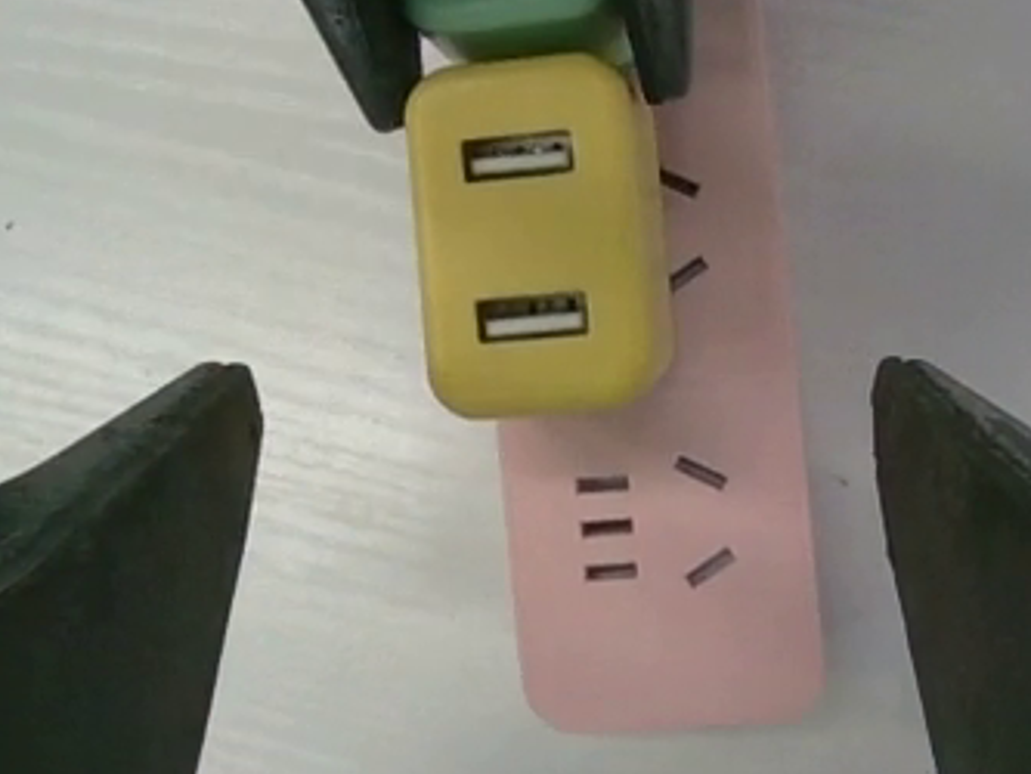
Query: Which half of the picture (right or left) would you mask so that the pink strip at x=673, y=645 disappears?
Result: right
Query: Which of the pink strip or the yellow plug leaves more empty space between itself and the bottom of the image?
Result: the yellow plug
